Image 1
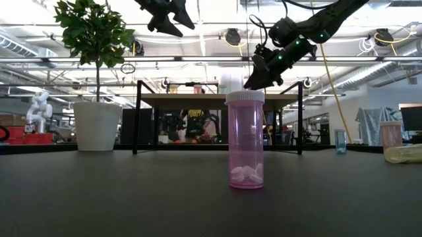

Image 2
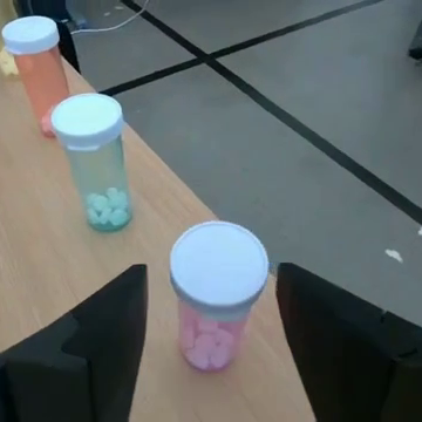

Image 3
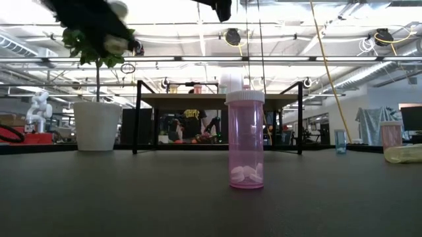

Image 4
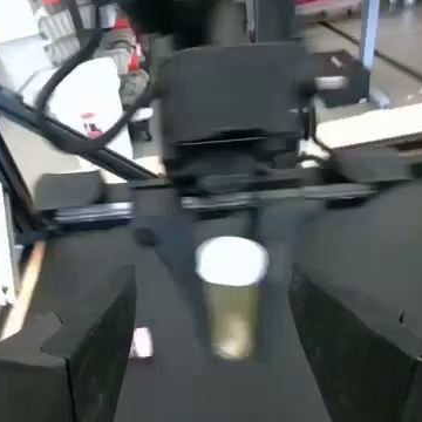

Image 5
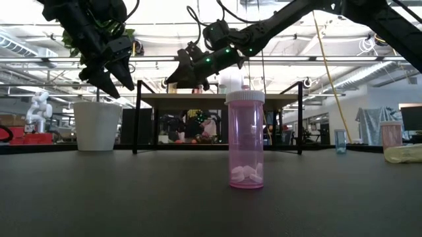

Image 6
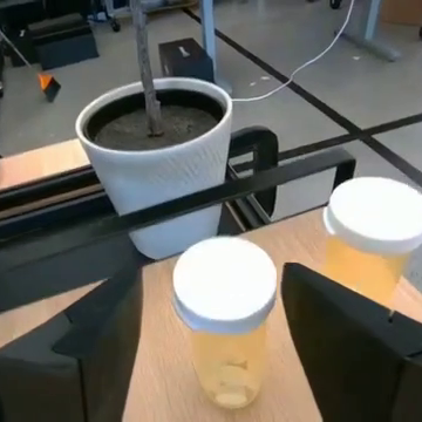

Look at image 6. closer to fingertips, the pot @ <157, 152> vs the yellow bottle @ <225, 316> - The yellow bottle
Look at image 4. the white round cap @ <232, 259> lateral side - Right
